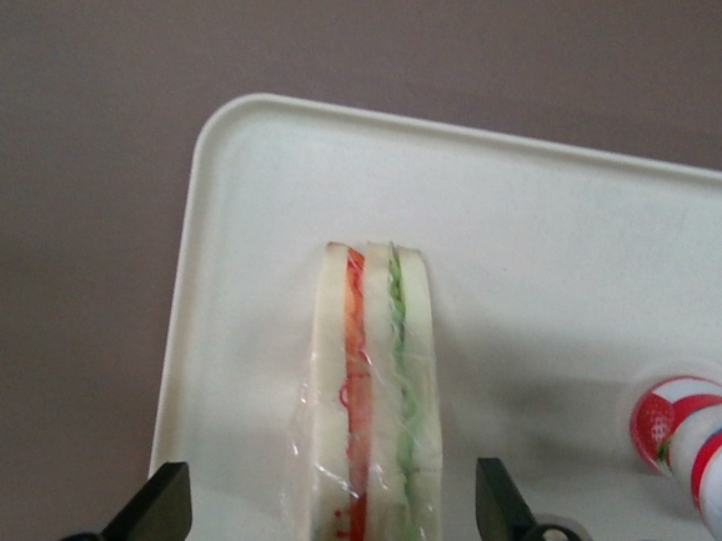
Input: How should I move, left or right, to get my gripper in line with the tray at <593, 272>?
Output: right
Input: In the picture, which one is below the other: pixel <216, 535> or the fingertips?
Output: pixel <216, 535>
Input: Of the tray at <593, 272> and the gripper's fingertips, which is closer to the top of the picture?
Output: the tray at <593, 272>
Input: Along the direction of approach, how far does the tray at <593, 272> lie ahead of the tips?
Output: about 7.3 centimeters
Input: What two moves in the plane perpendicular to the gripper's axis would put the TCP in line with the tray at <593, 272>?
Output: right by 12.0 centimeters / up by 4.9 centimeters
